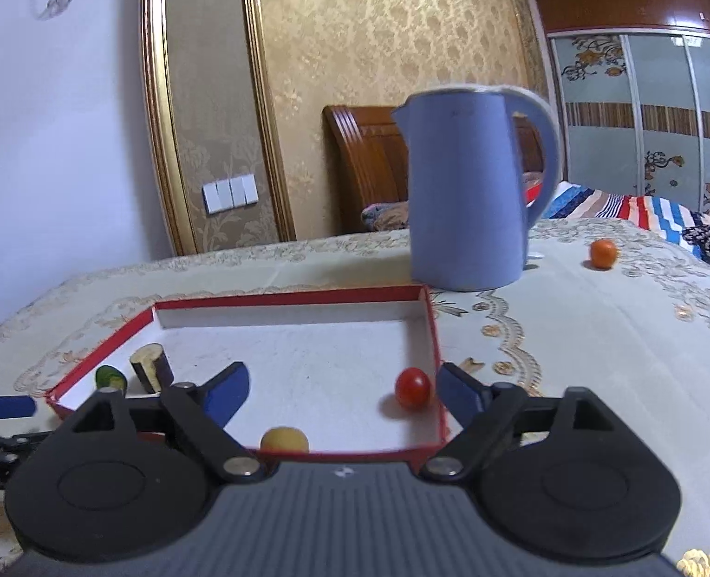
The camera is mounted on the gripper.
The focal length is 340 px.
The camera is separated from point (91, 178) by 80.3cm.
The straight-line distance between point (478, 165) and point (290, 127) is 98.9cm.
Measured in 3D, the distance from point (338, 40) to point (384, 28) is 30.3cm.
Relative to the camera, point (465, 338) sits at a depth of 29.7cm.
